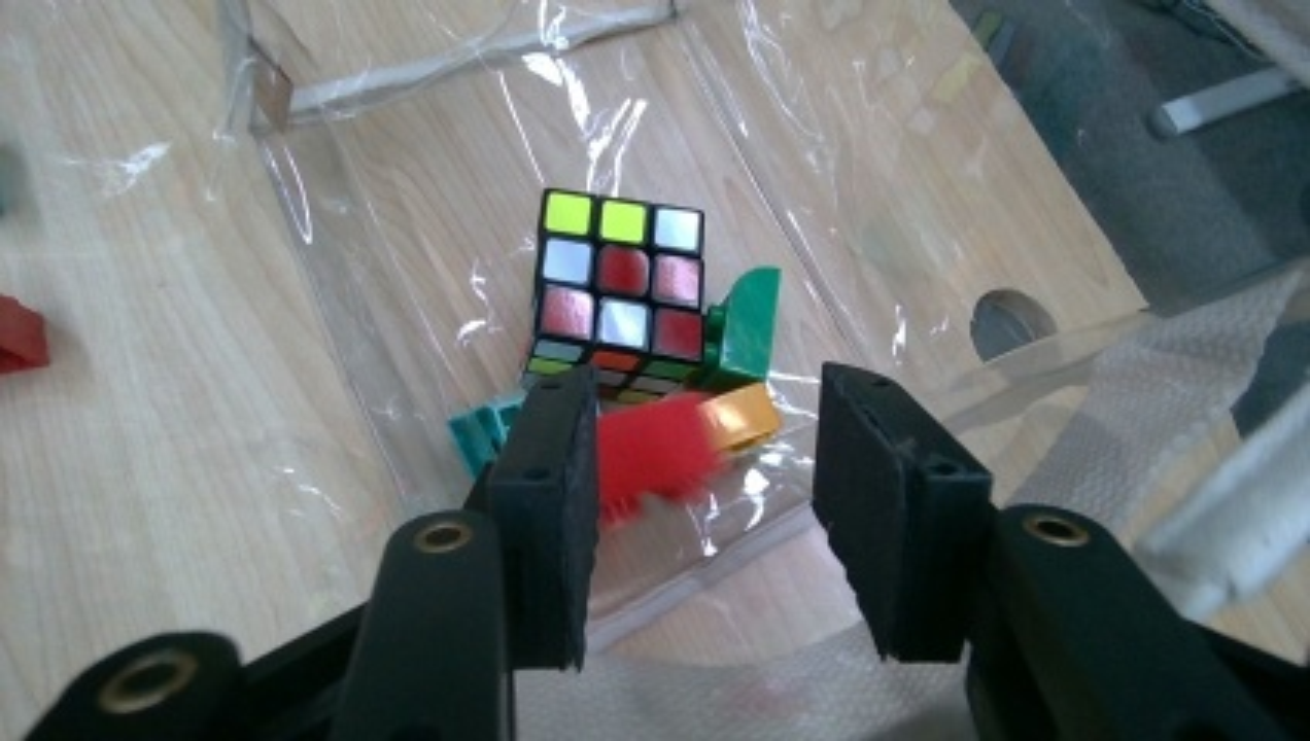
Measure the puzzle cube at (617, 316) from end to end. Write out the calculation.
Actual size ≈ 6.8 cm
Edge pixels: (610, 395), (629, 202)
Size in the image = sqrt((629 - 610)^2 + (395 - 202)^2) = 194 px
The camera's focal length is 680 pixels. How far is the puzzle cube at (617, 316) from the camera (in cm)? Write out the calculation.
Distance = focal length * actual size / size in the image = 680 * 6.8 / 194 = 23.8 cm
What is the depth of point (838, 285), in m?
0.307
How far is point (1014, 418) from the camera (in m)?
0.307
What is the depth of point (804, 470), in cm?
27.8
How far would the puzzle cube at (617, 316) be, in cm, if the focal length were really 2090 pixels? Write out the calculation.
Distance = focal length * actual size / size in the image = 2090 * 6.8 / 194 = 73.3 cm
